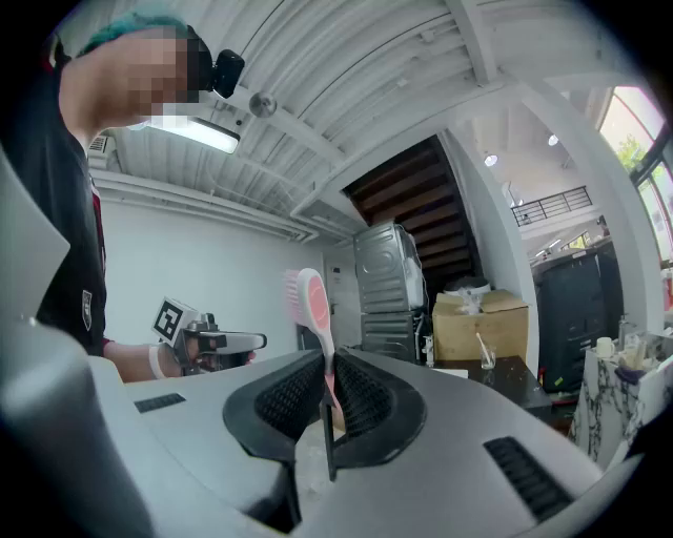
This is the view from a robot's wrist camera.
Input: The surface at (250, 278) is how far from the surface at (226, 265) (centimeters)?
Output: 41.7
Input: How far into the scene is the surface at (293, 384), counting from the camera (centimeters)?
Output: 7.3
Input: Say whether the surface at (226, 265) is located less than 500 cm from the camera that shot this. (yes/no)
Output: yes
